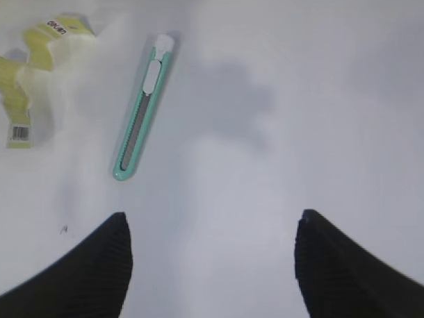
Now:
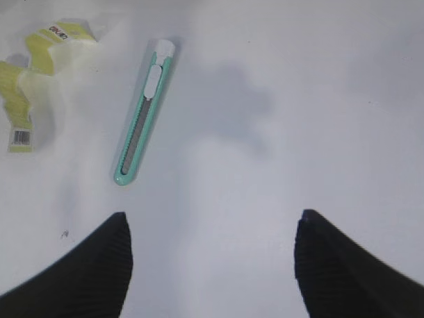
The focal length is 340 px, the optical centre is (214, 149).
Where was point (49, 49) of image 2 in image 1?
[47, 44]
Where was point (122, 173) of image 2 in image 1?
[121, 168]
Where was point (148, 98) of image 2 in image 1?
[147, 94]
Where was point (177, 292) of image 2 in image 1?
[176, 287]
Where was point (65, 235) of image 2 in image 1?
[64, 230]
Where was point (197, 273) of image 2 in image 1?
[197, 268]
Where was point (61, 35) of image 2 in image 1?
[59, 29]
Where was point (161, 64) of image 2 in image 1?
[160, 60]
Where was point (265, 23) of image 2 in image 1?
[265, 19]
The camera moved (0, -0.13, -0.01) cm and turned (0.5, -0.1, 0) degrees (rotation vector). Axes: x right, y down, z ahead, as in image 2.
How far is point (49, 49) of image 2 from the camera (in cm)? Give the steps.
In image 1: (47, 44)
Lens distortion: small
Corrected for the turn = (47, 44) rotated by (-0.5, 0.1, 0) degrees = (48, 47)
Shift in y = 47 - 49 = -2 px, too small to triangulate
Depth by eye ~ 29.2 cm
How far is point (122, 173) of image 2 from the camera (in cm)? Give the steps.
In image 1: (121, 168)
Lens distortion: small
Corrected for the turn = (121, 168) rotated by (-0.5, 0.1, 0) degrees = (122, 171)
Shift in y = 171 - 173 = -2 px, too small to triangulate
Depth by eye ~ 28.8 cm
